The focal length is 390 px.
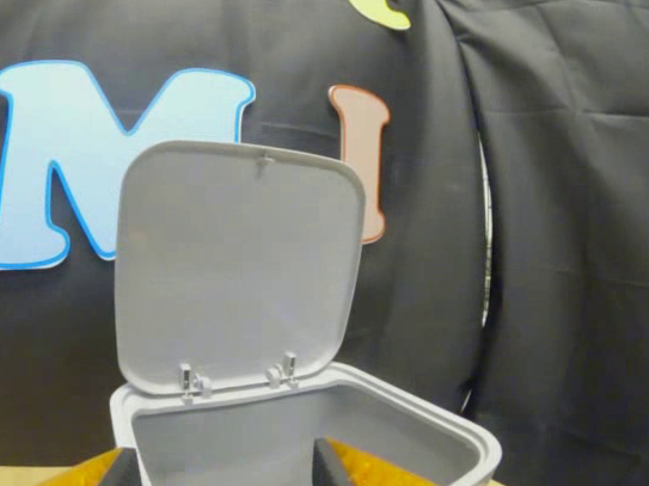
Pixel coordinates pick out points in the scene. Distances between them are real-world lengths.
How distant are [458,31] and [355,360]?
1206 millimetres

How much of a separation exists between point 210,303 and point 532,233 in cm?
84.6

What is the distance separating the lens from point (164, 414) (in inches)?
9.99

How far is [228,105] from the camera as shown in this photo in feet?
1.962

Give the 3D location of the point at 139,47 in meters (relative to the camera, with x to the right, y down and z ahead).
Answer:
(-0.272, -0.380, 0.503)

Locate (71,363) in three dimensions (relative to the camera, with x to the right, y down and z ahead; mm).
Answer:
(-363, 200, 442)

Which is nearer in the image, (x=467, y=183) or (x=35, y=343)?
(x=35, y=343)

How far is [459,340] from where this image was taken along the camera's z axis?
3.014ft

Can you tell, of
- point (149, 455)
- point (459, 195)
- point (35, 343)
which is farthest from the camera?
point (459, 195)

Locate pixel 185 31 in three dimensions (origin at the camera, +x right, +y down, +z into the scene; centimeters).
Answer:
(-20.9, -43.4, 55.2)

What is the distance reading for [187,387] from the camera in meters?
0.281

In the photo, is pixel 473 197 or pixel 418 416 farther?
pixel 473 197

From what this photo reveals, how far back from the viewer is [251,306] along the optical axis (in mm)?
321

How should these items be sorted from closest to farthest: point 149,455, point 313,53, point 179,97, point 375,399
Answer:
point 149,455 < point 375,399 < point 179,97 < point 313,53

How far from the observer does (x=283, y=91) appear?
677 mm

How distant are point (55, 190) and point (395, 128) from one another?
0.722 m

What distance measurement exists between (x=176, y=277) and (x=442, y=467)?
11.23 inches

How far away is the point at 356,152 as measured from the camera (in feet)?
2.517

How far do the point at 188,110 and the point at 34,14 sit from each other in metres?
0.343

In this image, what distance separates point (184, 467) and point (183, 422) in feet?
0.195

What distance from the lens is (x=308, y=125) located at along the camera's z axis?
0.713 m

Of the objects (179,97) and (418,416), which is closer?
(418,416)

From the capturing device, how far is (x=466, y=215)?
95.1 cm
